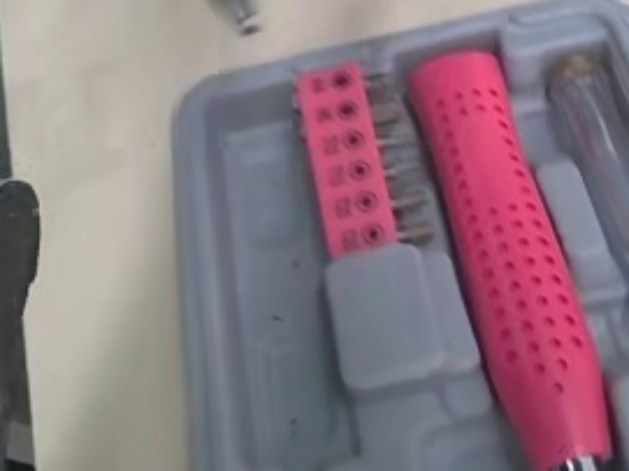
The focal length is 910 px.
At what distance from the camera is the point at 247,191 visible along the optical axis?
23.0cm

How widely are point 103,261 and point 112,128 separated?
4.2 cm

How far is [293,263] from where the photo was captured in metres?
0.22

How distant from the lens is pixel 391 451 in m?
0.19

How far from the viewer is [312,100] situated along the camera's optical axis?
22.3 centimetres

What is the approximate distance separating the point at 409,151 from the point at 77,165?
3.68 inches

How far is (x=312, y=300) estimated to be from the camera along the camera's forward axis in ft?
0.70

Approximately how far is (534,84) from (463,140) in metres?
0.03

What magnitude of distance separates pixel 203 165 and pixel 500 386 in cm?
8.8

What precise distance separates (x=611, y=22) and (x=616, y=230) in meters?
0.05

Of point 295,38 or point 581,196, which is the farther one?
point 295,38

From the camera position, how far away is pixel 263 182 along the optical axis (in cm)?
23.0

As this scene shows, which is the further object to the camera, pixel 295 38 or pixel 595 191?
pixel 295 38

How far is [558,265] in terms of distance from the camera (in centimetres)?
19.7

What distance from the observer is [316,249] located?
0.22 meters

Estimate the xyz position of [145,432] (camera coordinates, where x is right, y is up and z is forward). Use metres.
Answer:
(-0.039, -0.044, 0.212)

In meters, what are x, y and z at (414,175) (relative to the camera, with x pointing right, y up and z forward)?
(0.023, 0.015, 0.219)

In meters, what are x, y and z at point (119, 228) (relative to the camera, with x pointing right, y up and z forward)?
(-0.052, 0.002, 0.239)

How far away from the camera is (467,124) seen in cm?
21.4

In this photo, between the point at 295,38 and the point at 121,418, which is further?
the point at 295,38
